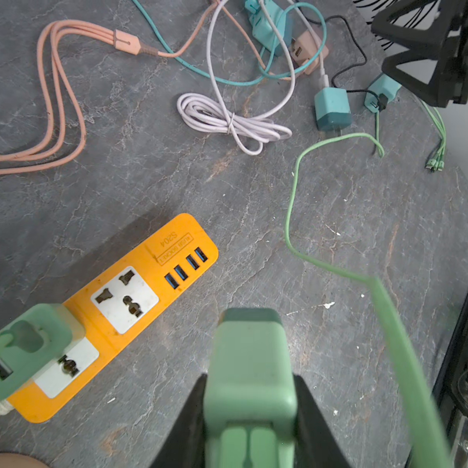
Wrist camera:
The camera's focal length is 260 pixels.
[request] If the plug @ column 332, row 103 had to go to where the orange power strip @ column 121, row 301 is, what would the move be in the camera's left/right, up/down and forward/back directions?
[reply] Left 0.198 m, down 0.204 m, back 0.145 m
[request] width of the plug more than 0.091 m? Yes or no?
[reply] No
